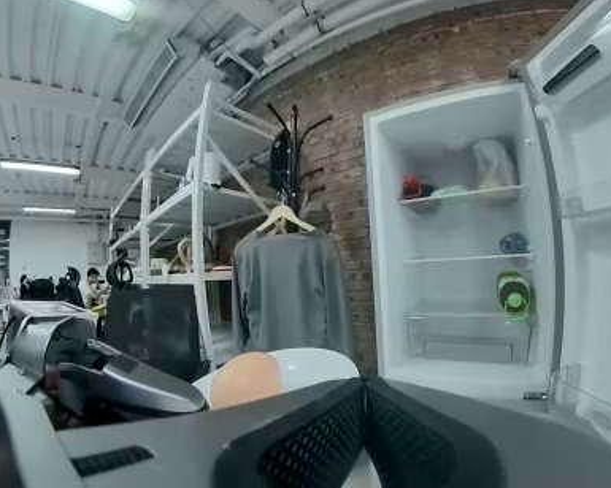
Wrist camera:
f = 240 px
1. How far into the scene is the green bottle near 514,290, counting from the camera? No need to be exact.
About 48 cm.
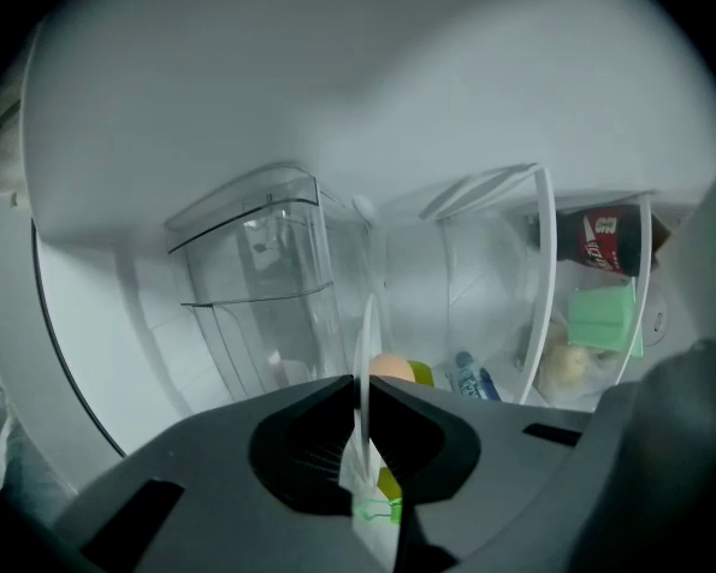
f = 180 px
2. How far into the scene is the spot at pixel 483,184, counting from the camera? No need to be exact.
About 14 cm.
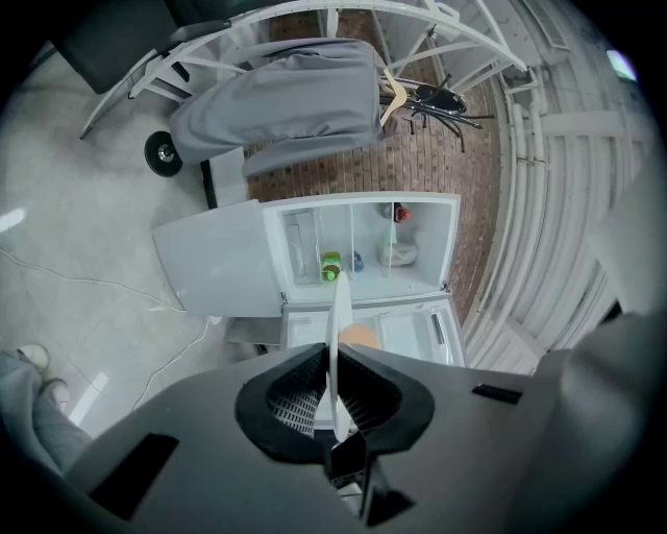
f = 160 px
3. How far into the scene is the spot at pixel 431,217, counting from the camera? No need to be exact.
About 69 cm.
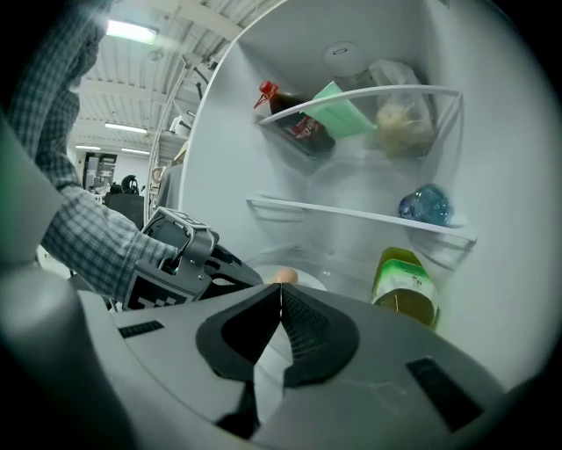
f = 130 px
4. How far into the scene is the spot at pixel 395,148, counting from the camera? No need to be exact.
About 27 cm.
